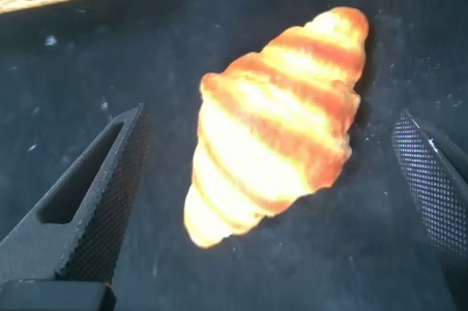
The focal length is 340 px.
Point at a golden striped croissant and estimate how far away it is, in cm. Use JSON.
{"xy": [280, 107], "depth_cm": 15.1}
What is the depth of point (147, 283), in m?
0.248
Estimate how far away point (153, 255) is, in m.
0.241
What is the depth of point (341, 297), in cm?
21.4
